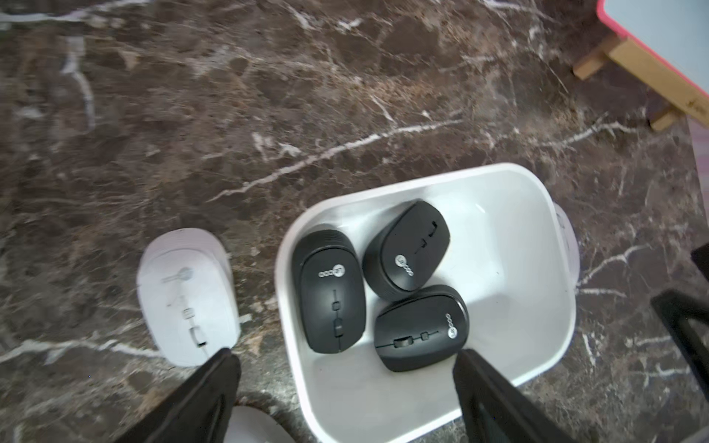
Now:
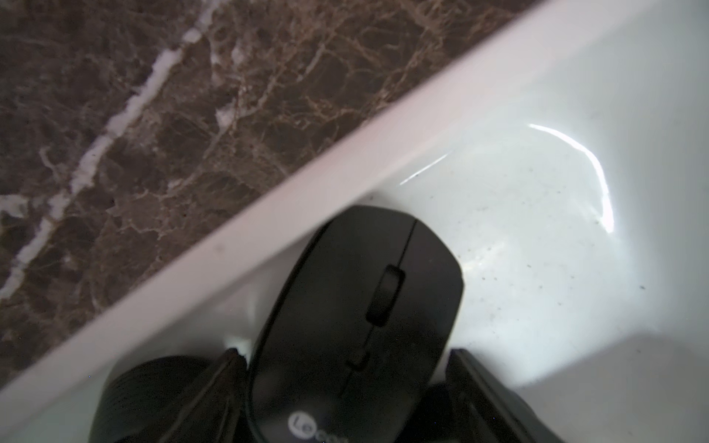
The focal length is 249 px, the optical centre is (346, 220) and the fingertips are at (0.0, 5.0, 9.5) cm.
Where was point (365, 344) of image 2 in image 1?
[422, 239]
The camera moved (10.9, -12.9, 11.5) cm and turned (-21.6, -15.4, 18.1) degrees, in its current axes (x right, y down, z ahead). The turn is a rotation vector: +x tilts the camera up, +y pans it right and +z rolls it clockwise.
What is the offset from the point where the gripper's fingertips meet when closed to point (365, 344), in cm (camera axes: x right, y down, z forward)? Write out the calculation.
Same point in image 1: (422, 239)
Lens distortion: small
Without the rotation = (422, 239) rotated by (21.6, 15.4, -18.1) degrees = (498, 97)
Parallax in y = 97 - 344 = -247 px
Pixels from centre = 97 - 220 = -123 px
Depth = (focal length · move down - pixels from centre · move ahead) / parallax = (249 · (-12.9) - (-123) · 11.5) / (-247) = (-3212.1 - (-1414.5)) / (-247) = -1797.6 / (-247) = 7.3 cm
Right of the camera ≈ 0.5 cm
Down from the camera ≈ 3.4 cm
Offset = (right, down, depth) - fingertips = (0.5, 3.4, 7.3) - (0.0, 5.0, 9.5) = (0.5, -1.6, -2.2) cm
Would the fingertips close on that exact spot? no
